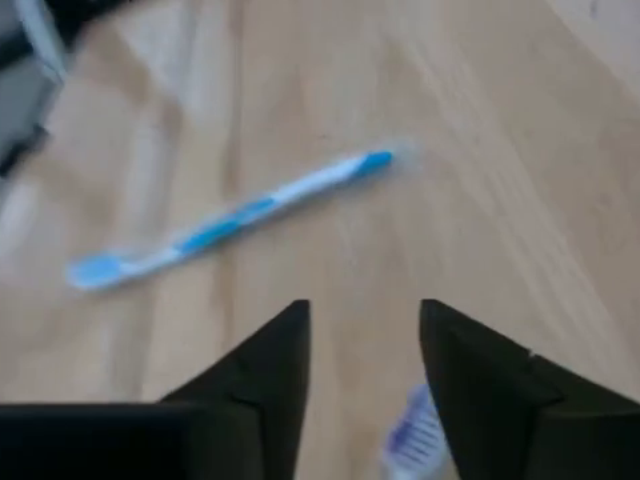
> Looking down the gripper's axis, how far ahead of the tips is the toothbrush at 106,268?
about 122 millimetres
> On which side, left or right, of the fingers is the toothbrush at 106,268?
left
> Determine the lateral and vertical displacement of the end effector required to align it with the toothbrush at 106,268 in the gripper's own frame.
132 millimetres left, then 42 millimetres down
